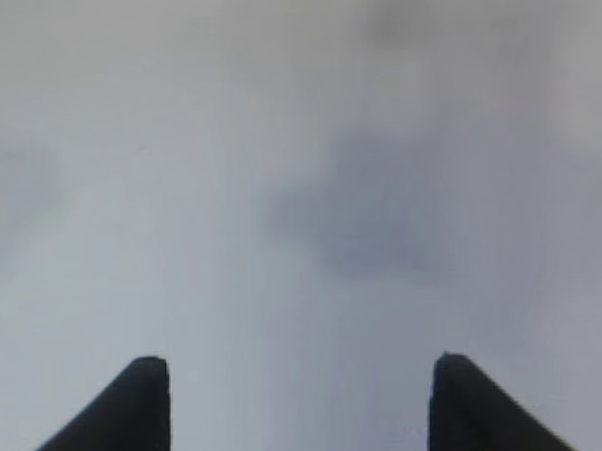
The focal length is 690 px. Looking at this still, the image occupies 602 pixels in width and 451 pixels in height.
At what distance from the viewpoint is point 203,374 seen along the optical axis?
303 mm

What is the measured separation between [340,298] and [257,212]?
0.055 meters

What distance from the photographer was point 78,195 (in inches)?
11.98

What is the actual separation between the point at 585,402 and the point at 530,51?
173mm

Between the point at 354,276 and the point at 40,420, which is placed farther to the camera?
the point at 354,276

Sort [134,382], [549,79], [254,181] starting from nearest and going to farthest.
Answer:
[134,382], [254,181], [549,79]

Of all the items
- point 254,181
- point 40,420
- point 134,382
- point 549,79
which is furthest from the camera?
point 549,79

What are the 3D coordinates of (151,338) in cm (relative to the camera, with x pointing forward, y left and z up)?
(30.1, 6.5, -4.9)

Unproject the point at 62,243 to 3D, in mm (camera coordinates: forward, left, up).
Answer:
(300, 103, -8)

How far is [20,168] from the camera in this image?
0.990ft

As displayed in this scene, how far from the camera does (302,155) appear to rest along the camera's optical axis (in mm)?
324

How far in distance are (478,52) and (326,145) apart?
0.092 m

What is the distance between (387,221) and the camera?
1.072 feet

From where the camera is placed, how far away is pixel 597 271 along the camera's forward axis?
0.341 meters

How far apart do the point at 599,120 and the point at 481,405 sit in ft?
0.965

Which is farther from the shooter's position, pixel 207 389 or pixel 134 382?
pixel 207 389

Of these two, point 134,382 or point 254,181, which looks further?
point 254,181

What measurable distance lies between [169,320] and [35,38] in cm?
14.0

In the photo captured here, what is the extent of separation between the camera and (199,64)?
32.2 cm

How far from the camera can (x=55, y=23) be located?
0.313m

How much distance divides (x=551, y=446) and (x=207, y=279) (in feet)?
0.761

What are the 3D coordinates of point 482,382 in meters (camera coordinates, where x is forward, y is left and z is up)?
(0.107, -0.028, -0.024)

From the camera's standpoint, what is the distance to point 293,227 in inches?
12.55
